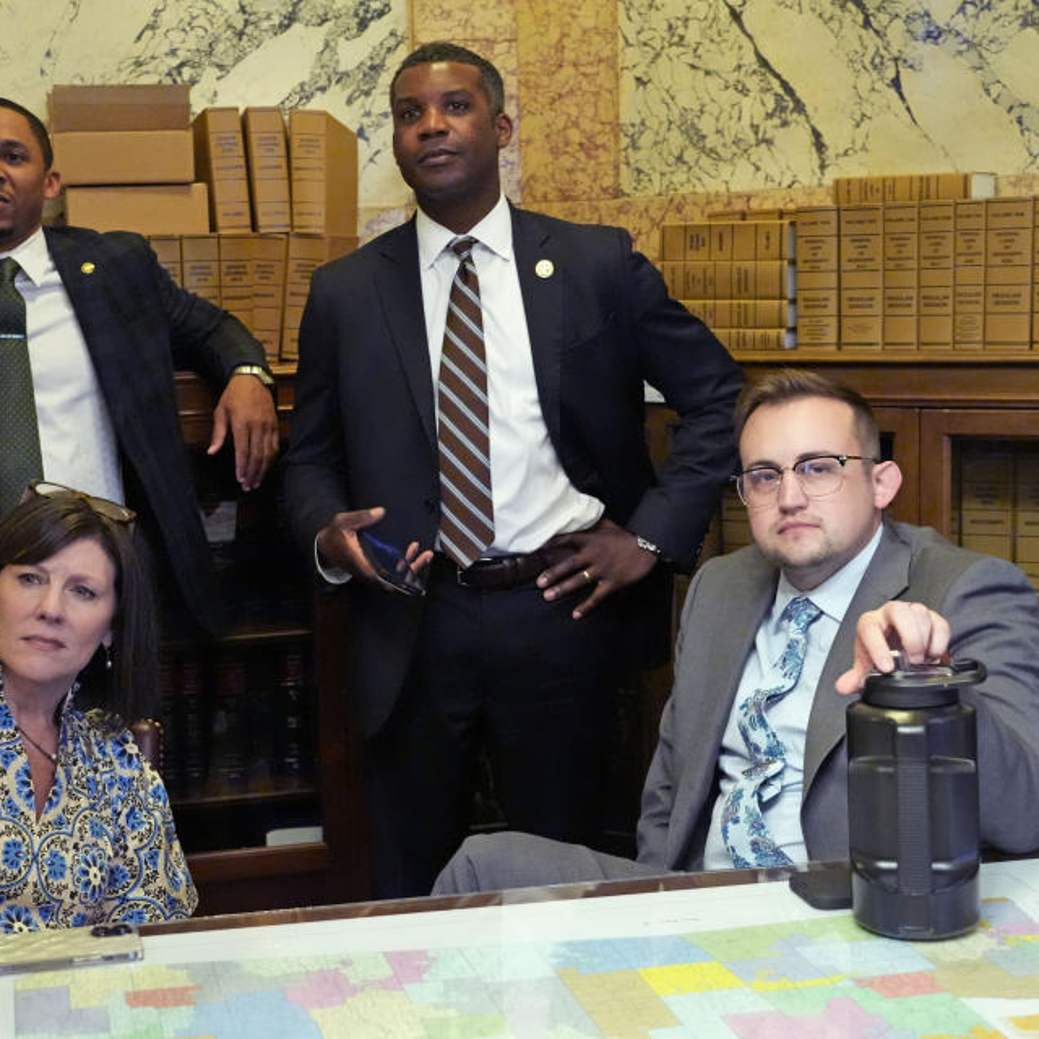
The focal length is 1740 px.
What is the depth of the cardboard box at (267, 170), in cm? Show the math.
Edges: (263, 106), (271, 232)
Actual size ≈ 28.6 cm
Size in pixels = √((271 - 263)² + (232 - 106)²) = 126 px
Depth = focal length · actual size / size in pixels = 1740 · 28.6 / 126 = 395.0 cm
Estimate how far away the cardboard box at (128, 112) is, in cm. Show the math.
Edges: (48, 110), (191, 106)
Actual size ≈ 31.8 cm
Size in pixels = √((191 - 48)² + (110 - 106)²) = 143 px
Depth = focal length · actual size / size in pixels = 1740 · 31.8 / 143 = 386.9 cm
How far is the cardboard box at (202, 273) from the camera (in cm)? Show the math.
Edges: (210, 234), (211, 301)
Actual size ≈ 14.9 cm
Size in pixels = √((211 - 210)² + (301 - 234)²) = 67 px
Depth = focal length · actual size / size in pixels = 1740 · 14.9 / 67 = 387.0 cm
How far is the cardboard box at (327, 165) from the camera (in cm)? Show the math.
Edges: (320, 111), (325, 236)
Actual size ≈ 28.9 cm
Size in pixels = √((325 - 320)² + (236 - 111)²) = 125 px
Depth = focal length · actual size / size in pixels = 1740 · 28.9 / 125 = 402.3 cm
